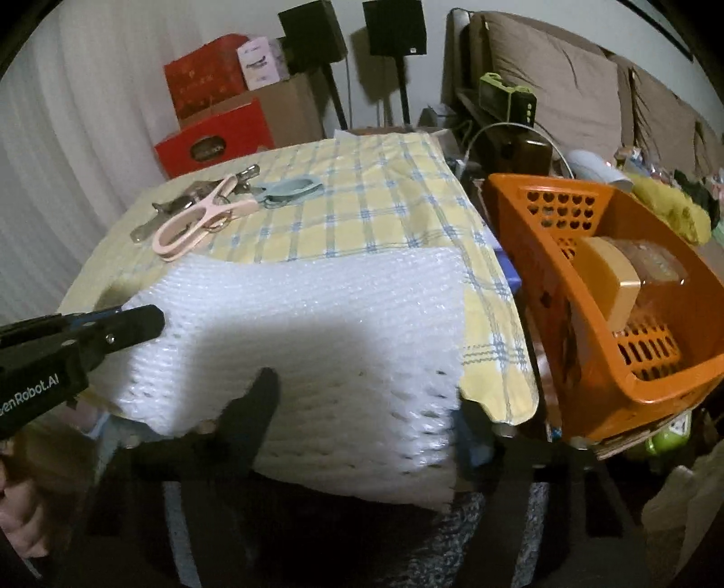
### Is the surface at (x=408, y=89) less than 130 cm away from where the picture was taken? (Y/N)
Y

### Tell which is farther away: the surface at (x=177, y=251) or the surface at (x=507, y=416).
the surface at (x=177, y=251)

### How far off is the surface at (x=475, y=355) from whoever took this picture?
12.7 cm

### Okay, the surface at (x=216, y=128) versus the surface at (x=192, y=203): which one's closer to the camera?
the surface at (x=192, y=203)

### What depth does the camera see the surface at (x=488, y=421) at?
8.2 cm

